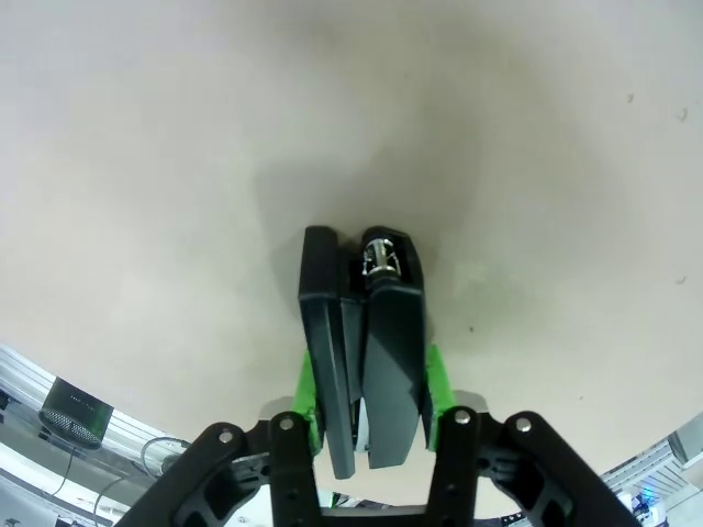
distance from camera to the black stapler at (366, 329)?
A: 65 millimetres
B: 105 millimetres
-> B
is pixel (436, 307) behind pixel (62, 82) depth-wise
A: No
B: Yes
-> B
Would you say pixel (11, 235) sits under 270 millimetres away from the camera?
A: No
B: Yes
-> B
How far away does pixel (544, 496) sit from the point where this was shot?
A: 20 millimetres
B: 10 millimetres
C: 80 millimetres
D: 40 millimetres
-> C
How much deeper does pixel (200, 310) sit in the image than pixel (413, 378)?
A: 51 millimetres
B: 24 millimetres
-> B
